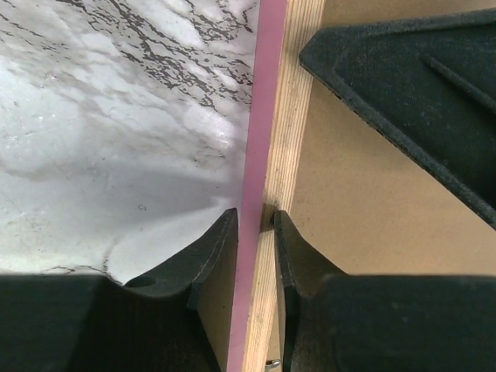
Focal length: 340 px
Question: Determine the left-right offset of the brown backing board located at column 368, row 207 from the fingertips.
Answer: Right 64 millimetres

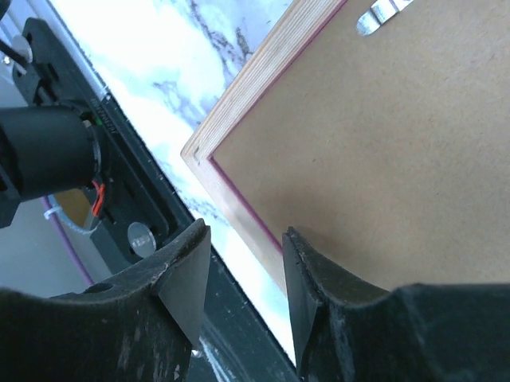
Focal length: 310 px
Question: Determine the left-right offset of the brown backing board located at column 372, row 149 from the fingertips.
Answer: Right 56 millimetres

